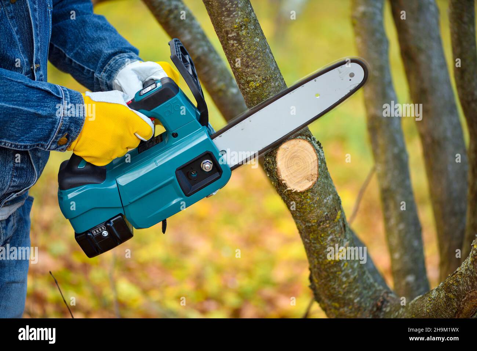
breadth of the cordless chainsaw near (187, 150): 0.199m
the yellow and white work glove near (109, 128) width across: 0.107m
the cordless chainsaw near (187, 150) actual length: 0.521m
the jacket cuff near (68, 120) camera depth: 0.843m
